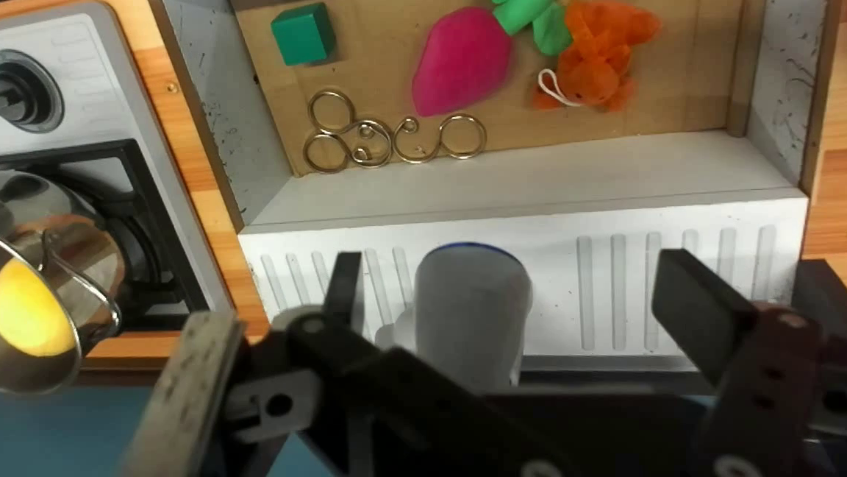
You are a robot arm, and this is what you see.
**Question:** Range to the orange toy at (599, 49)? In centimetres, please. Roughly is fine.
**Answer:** Roughly 32 cm.

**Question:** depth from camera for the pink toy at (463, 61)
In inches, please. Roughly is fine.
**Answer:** Roughly 13 in.

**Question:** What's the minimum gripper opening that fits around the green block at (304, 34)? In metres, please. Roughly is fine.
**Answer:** Roughly 0.04 m.

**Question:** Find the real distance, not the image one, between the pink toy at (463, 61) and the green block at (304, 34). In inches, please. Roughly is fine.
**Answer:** Roughly 4 in.

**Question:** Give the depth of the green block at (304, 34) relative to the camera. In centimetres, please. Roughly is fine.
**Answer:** Roughly 36 cm.

